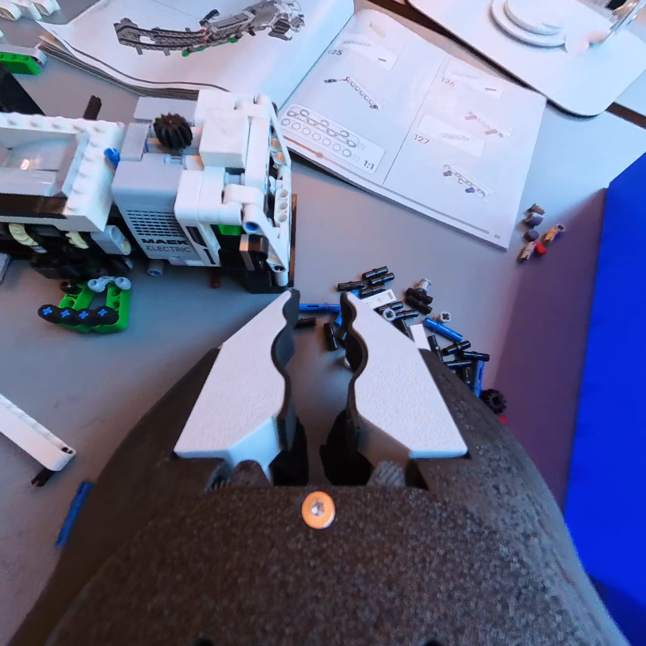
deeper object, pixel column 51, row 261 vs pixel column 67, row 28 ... pixel column 67, row 28
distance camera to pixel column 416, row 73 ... 23.0 cm
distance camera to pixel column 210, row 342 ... 15.1 cm
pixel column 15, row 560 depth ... 11.5 cm
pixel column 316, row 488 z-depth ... 5.3 cm
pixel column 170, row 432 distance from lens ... 6.8 cm
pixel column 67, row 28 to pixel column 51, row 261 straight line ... 22.7 cm
